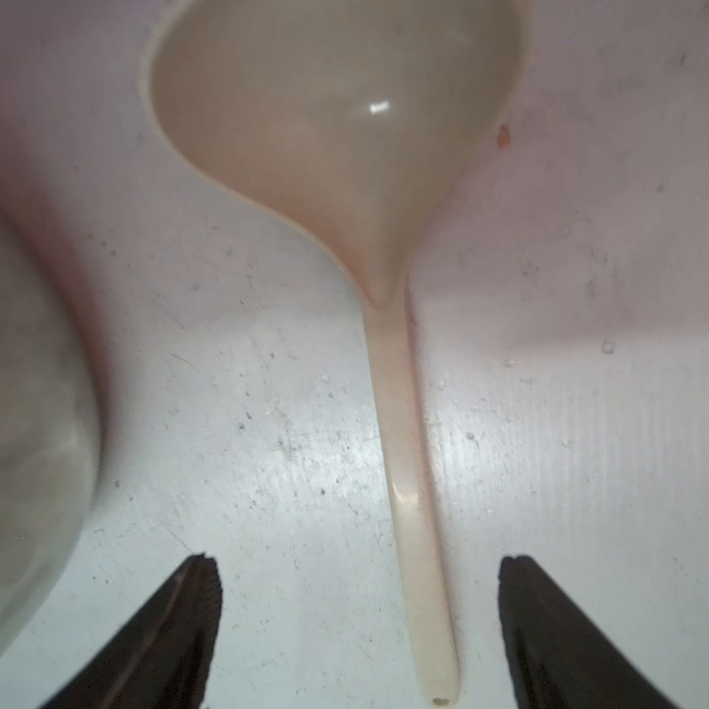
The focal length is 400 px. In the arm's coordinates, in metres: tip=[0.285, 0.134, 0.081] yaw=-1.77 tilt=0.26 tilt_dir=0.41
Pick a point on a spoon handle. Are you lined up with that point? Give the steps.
Spoon handle: pixel (387, 321)
Where the gripper would land: (395, 444)
Offset right in the image: about -0.004 m
Offset up in the image: about 0.046 m
Image right, in the arm's axes = (cos(yaw), sin(yaw)) = (cos(-1.77), sin(-1.77)) = (-0.198, -0.980)
Image up, in the arm's axes = (-sin(yaw), cos(yaw)) = (0.980, -0.198)
Move = offset right * image right + offset up * image up = -0.004 * (-0.198, -0.980) + 0.046 * (0.980, -0.198) = (0.046, -0.005) m
New position = tip + move = (0.285, 0.134) + (0.046, -0.005) = (0.331, 0.129) m
Length of the move = sqrt(0.046^2 + (-0.005)^2) = 0.046 m
Lined up (within 0.02 m)? 0.046 >= 0.02, so no
